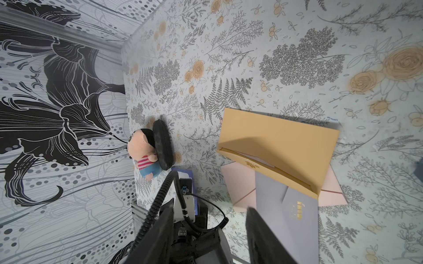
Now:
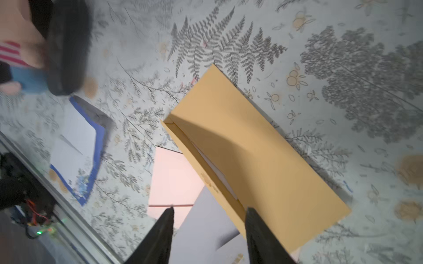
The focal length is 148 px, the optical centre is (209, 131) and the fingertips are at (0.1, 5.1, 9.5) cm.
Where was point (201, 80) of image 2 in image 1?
[224, 118]
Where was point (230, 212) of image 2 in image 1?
[277, 176]
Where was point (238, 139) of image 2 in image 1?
[256, 134]
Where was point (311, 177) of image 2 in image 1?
[304, 127]
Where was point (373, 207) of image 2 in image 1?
[357, 120]
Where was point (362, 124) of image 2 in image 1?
[312, 82]
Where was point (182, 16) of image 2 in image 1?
[202, 97]
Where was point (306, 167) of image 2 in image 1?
[298, 124]
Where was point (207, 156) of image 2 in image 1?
[246, 153]
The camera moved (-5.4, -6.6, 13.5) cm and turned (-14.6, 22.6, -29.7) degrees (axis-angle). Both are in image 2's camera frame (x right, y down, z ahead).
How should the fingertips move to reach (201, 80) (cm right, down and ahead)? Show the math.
In image 1: (224, 118)
Lens distortion: small
Without the rotation = (224, 118) rotated by (14.6, -22.6, 29.7) degrees = (181, 73)
Shift in x = 181 - 201 = -20 px
Pixels from centre = 181 - 209 = -28 px
Depth = (focal length * move right - pixels from centre * move ahead) / shift = (148 * (-5.4) - (-28) * 13.5) / (-20) = (-799.2 - (-378)) / (-20) = -421.2 / (-20) = 21.1 cm
Right of the camera: about -1.1 cm
Down from the camera: about -6.9 cm
Offset = (right, down, depth) - fingertips = (-1.1, -6.9, 21.1) - (0.1, 5.1, 9.5) = (-1.2, -12.0, 11.6) cm
Between the fingers? no
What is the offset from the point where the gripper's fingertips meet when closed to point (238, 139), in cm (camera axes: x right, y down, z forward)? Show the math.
In image 1: (256, 134)
Lens distortion: small
Without the rotation = (256, 134) rotated by (14.6, -22.6, 29.7) degrees = (201, 105)
Shift in x = 201 - 238 = -37 px
Pixels from centre = 201 - 209 = -8 px
Depth = (focal length * move right - pixels from centre * move ahead) / shift = (148 * (-5.4) - (-8) * 13.5) / (-37) = (-799.2 - (-108)) / (-37) = -691.2 / (-37) = 18.7 cm
Right of the camera = (x - centre x) * depth / focal length = (238 - 209) * 18.7 / 148 = 3.7 cm
Down from the camera = (y - centre y) * depth / focal length = (139 - 131) * 18.7 / 148 = 1.0 cm
Offset = (right, down, depth) - fingertips = (3.7, 1.0, 18.7) - (0.1, 5.1, 9.5) = (3.6, -4.1, 9.2) cm
Between the fingers? no
